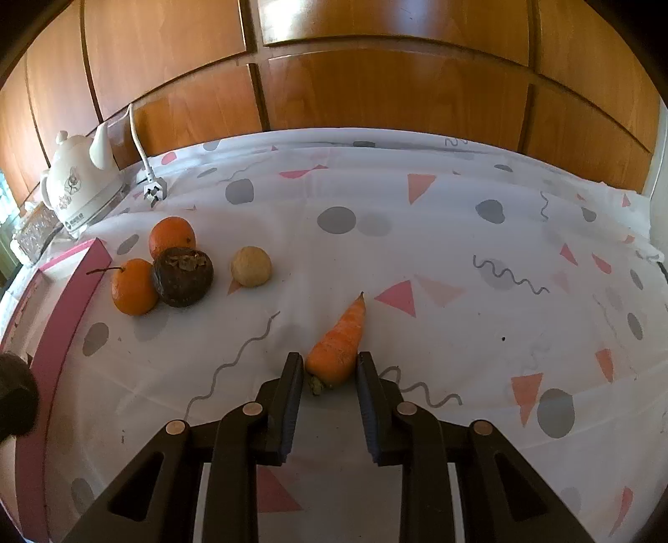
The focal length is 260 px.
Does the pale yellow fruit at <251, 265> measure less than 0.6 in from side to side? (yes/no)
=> no
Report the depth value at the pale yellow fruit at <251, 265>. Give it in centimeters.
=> The depth is 15.0 cm.
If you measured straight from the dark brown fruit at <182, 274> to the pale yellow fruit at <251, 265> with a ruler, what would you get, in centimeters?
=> Just about 4.6 cm.
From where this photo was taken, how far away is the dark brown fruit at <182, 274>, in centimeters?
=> Around 14.2 cm.
